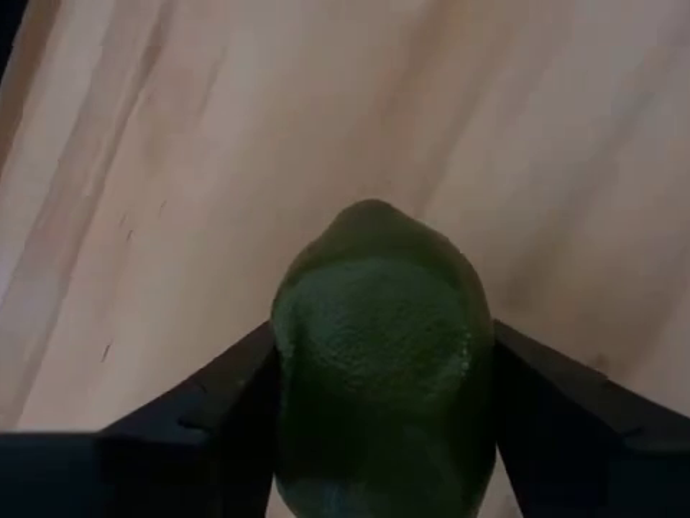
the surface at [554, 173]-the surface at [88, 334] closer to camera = surface at [554, 173]
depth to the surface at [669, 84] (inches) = 4.8
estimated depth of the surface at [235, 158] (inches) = 6.3
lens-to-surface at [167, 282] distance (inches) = 6.6
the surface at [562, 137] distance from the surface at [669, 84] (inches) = 1.1
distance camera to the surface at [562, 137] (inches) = 5.1
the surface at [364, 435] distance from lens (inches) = 3.3
